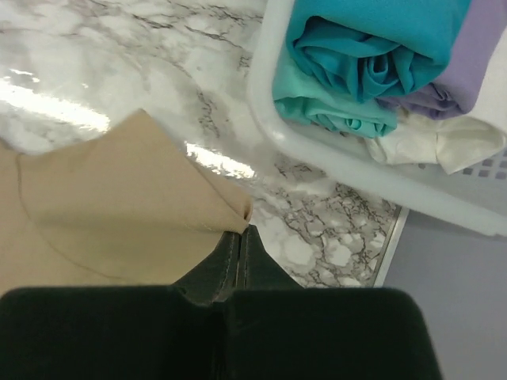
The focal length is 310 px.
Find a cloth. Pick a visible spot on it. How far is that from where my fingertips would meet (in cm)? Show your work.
Where the fingertips would meet: pixel (242, 232), depth ≈ 14.9 cm
Cloth: pixel (368, 49), depth ≈ 16.5 cm
Forward = object depth - fingertip depth = 16.5 - 14.9 = 1.6 cm
Right of the fingertips ≈ 6.6 cm
Down from the fingertips ≈ -9.6 cm
Straight-line distance = √(forward² + right² + down²) = √(1.6² + 6.6² + (-9.6)²) = 11.8 cm
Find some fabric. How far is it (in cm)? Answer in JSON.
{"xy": [449, 96], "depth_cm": 21.1}
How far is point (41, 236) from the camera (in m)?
0.244
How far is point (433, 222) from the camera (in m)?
0.339
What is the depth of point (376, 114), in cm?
23.6
